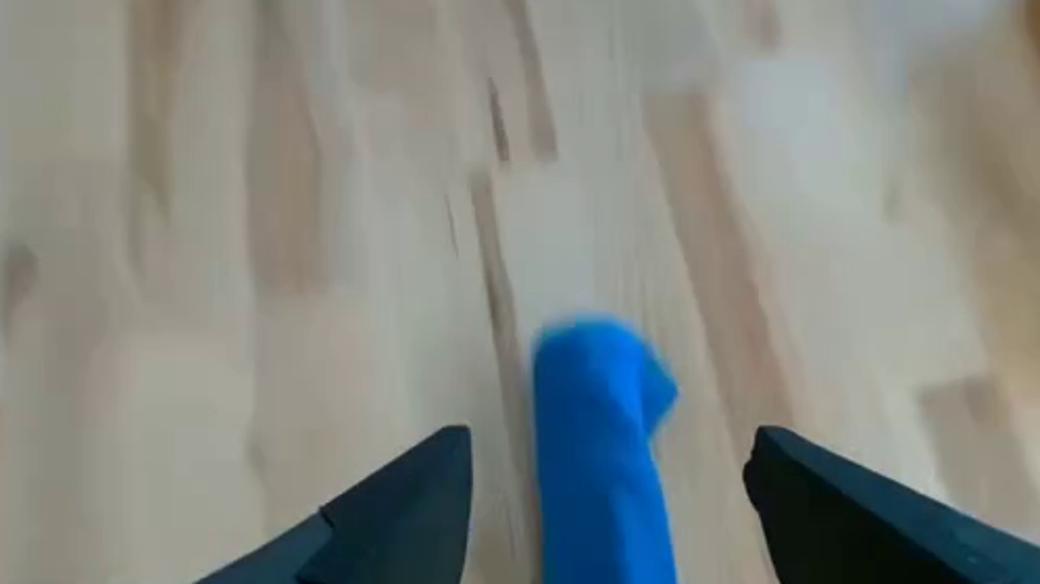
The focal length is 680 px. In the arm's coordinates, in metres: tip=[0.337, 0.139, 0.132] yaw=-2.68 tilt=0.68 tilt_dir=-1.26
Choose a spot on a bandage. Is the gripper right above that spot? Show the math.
Bandage: pixel (605, 484)
Spot straight below the gripper: (531, 510)
Error right in the picture ≈ 0.021 m
Error up in the picture ≈ 0.006 m
Picture right, in the arm's axes = (cos(yaw), sin(yaw)) = (cos(-2.68), sin(-2.68)) = (-0.895, -0.445)
Picture up, in the arm's axes = (-sin(yaw), cos(yaw)) = (0.445, -0.895)
Move = error right · picture right + error up · picture up = 0.021 · (-0.895, -0.445) + 0.006 · (0.445, -0.895) = (-0.016, -0.015) m
Goal = tip + move = (0.337, 0.139) + (-0.016, -0.015) = (0.321, 0.124) m
Distance to move = √((-0.016)² + (-0.015)²) = 0.022 m
Lined up (within 0.02 m)? 0.022 ≥ 0.02, so no
